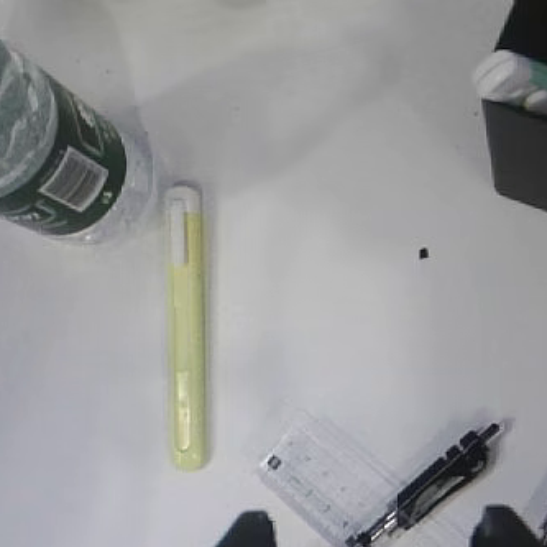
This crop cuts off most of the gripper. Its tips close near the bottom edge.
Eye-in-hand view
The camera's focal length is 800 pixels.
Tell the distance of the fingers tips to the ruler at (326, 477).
Roughly 22.9cm
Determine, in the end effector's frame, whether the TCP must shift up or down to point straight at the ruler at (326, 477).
Down
